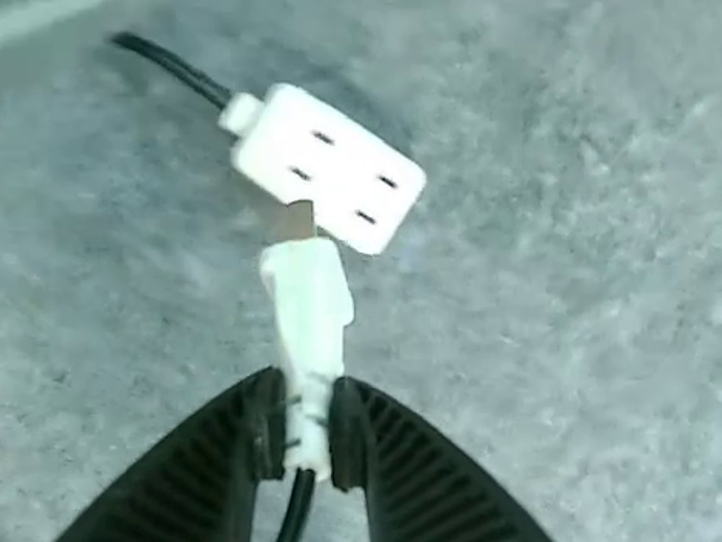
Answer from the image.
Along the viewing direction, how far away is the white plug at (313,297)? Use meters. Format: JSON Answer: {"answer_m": 0.141}
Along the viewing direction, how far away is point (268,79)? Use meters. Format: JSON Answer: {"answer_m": 0.205}
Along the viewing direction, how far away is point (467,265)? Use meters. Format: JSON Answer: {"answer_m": 0.222}
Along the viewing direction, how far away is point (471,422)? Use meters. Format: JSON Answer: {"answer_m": 0.239}
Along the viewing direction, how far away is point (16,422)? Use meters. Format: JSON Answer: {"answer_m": 0.234}
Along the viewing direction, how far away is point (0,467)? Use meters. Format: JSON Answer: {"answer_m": 0.239}
